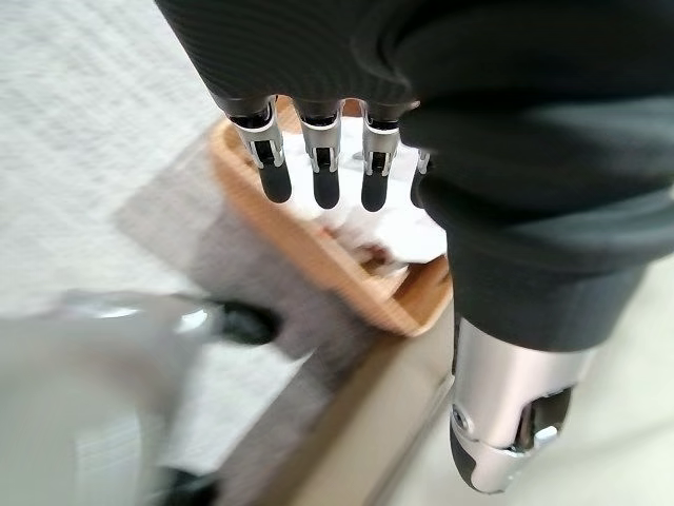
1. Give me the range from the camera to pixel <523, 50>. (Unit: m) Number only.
0.046
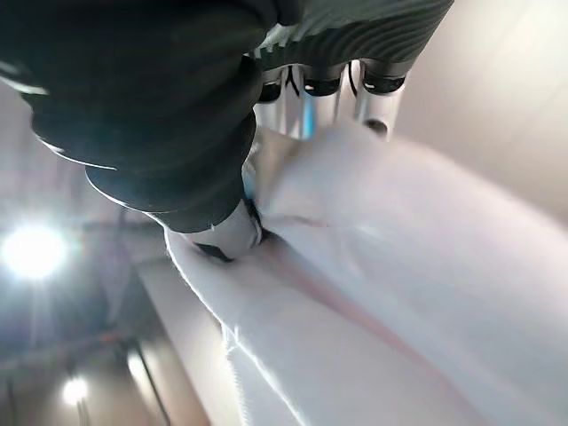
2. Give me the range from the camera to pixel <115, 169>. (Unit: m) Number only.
0.073
